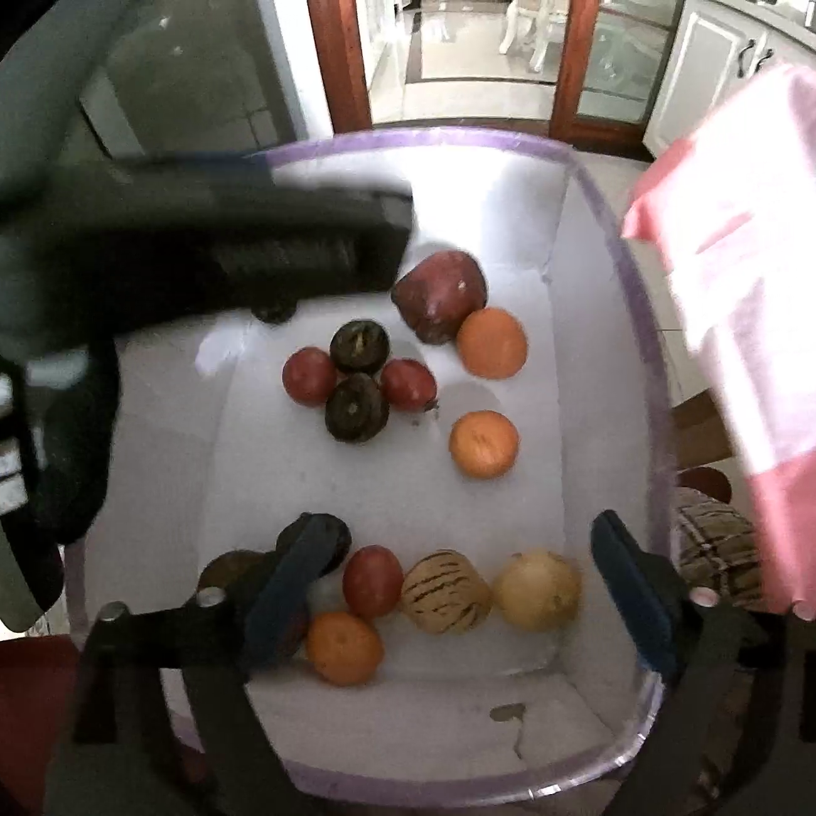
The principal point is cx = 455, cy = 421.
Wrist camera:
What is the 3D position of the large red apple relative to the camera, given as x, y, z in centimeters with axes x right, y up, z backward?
[-1.1, 7.4, -22.9]

